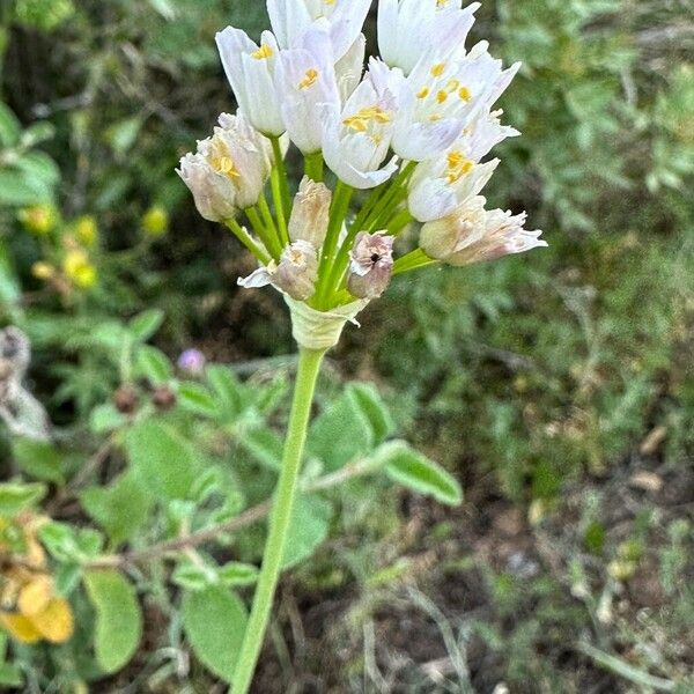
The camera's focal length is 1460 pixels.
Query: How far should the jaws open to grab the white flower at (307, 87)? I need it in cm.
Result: about 0.6 centimeters
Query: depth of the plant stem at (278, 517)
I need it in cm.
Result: about 16.9 centimeters
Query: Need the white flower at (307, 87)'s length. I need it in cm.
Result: about 1.3 centimeters
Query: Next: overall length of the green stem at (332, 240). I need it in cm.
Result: about 1.3 centimeters
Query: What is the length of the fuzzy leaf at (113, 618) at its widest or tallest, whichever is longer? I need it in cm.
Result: about 1.6 centimeters
